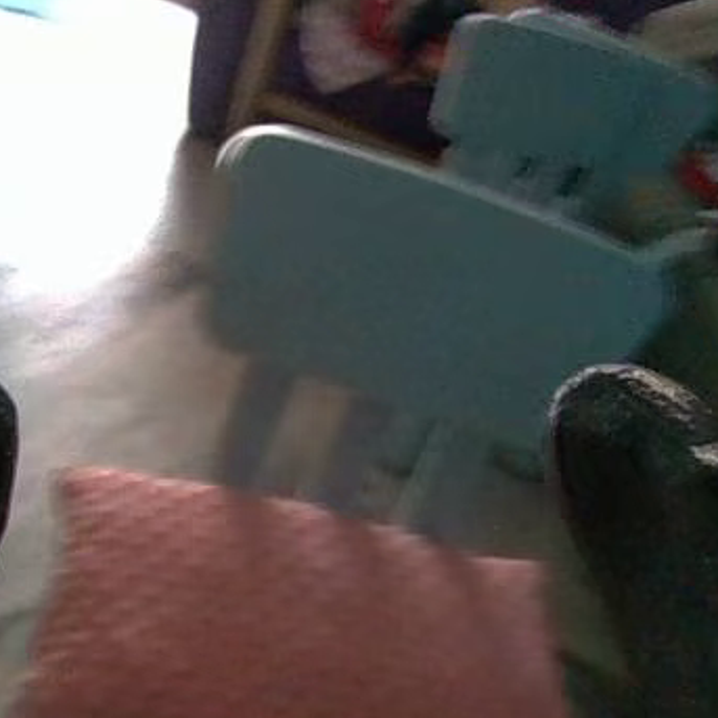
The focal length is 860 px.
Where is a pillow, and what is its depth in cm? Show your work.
Location: (233, 635)
Edge pixels: (46, 616), (564, 703)
Size in pixels = √((564 − 46)² + (703 − 616)²) = 525 px
Real size ≈ 42.2 cm
Distance = focal length × real size ÷ size in pixels = 860 × 42.2 ÷ 525 = 69.1 cm
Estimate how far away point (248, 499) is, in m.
0.753
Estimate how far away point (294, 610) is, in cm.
66.7
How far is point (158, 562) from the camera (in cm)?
67.2
